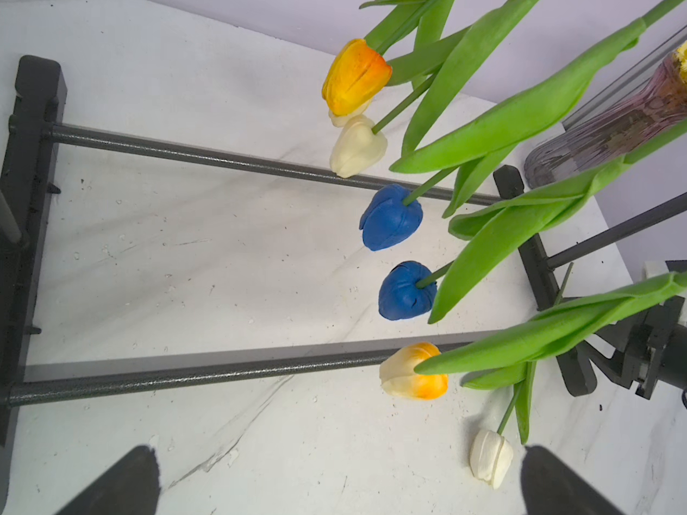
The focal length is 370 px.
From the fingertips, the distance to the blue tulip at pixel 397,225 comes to 6.6 inches.
